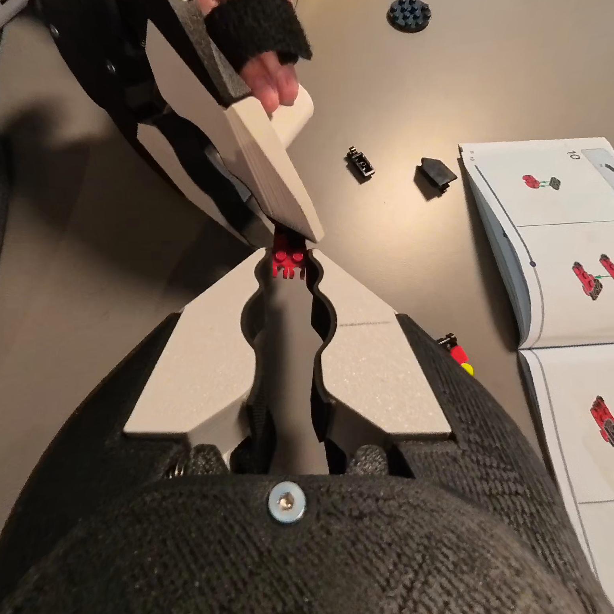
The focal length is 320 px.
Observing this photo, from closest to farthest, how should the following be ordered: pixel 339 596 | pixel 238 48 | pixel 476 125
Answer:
pixel 339 596
pixel 238 48
pixel 476 125

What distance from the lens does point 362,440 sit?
2.76 inches

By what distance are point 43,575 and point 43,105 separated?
259 millimetres

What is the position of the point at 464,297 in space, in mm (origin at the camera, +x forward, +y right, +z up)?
(184, 88, 7)

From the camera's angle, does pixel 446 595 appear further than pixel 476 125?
No

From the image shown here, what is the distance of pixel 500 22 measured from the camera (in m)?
0.236

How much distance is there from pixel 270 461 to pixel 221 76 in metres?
0.163

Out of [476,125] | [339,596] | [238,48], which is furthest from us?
[476,125]

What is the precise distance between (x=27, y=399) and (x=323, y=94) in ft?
0.811

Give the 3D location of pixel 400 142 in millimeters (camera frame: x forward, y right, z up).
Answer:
(204, 62, 109)

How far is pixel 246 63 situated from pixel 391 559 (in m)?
0.148

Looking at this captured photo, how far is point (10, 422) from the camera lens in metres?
0.150

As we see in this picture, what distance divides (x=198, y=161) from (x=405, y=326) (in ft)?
0.432

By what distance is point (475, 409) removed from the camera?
0.072m

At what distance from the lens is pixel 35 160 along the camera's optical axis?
0.179 metres

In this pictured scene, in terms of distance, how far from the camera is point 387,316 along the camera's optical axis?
9.7 centimetres

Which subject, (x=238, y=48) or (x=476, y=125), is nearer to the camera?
(x=238, y=48)

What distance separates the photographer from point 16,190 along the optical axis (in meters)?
0.175

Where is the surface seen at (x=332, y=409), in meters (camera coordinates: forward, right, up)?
(0.072, 0.005, -0.022)

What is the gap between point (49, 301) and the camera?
16.3cm

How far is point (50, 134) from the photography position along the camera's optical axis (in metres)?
0.184

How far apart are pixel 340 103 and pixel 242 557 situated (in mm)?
239
